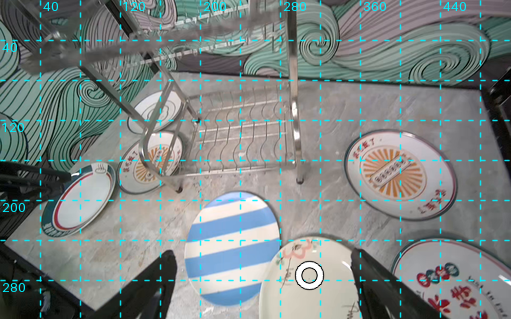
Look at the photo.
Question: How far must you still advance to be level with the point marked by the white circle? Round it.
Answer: ~14 cm

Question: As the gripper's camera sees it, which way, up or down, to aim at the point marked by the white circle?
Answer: Down

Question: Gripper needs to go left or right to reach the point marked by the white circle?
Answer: Right

